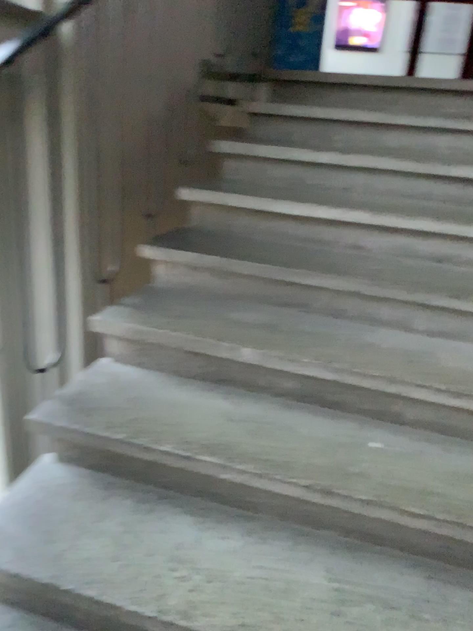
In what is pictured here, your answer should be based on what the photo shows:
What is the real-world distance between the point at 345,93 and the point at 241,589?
2.32 m

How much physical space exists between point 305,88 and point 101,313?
5.55 feet

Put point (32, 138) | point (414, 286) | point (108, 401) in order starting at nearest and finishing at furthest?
point (108, 401) < point (414, 286) < point (32, 138)

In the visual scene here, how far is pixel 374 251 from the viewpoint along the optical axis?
188cm

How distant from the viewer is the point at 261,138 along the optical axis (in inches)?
93.8

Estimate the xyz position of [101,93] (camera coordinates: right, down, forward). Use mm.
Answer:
(-544, -868, 2111)

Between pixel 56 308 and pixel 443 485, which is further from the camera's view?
pixel 56 308

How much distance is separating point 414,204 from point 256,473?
4.19ft

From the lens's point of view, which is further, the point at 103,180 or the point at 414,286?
the point at 103,180

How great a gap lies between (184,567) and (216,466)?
9.1 inches

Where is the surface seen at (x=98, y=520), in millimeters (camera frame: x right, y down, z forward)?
(-332, 513, 1267)

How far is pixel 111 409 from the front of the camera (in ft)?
4.71

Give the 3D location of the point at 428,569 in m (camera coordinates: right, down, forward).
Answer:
(0.44, 0.59, 1.19)

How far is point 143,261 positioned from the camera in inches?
96.5

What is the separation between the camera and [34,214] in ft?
6.23

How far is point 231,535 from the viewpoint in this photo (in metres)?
1.25

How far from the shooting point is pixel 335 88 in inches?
104

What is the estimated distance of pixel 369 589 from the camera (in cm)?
114

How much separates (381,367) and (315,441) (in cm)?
27

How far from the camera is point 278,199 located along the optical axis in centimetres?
201

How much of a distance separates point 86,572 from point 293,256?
117 centimetres

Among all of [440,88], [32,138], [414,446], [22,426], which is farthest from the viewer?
[440,88]

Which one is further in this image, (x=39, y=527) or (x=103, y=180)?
(x=103, y=180)
